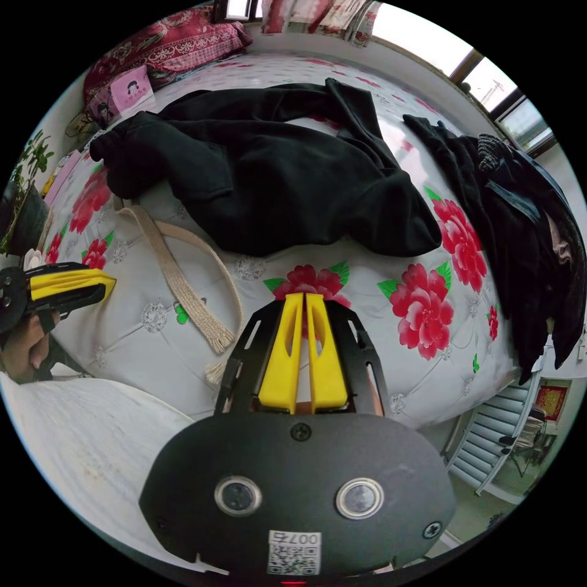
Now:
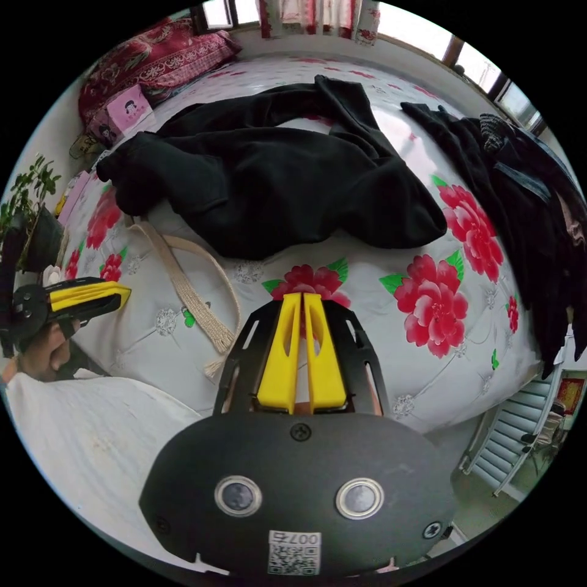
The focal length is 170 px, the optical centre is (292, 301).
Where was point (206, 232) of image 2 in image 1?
[207, 222]
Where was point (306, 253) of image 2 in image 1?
[309, 253]
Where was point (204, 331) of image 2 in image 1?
[199, 329]
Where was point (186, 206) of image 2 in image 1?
[189, 191]
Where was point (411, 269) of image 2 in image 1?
[405, 277]
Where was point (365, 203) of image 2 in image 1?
[373, 211]
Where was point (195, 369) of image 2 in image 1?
[188, 370]
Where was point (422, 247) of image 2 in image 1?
[417, 257]
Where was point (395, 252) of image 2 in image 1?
[392, 259]
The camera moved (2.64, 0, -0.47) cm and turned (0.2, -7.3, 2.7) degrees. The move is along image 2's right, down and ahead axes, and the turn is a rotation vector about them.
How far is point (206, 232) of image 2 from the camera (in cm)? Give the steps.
Same point in image 1: (207, 222)
Lens distortion: too large to triangulate
Depth: about 17.4 cm
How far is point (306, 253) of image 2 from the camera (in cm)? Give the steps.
Same point in image 1: (309, 253)
Lens distortion: small
Without the rotation = (309, 253) rotated by (-0.2, 7.3, -2.7) degrees = (329, 251)
Disparity in x = 329 - 306 = 23 px
Pixels from centre = 329 - 292 = 37 px
Depth = (focal length * move right - pixels from centre * move ahead) / disparity = (170 * 2.64 - 37 * (-0.47)) / 23 = (448.8 - (-17.39)) / 23 = 466.19 / 23 = 20.3 cm
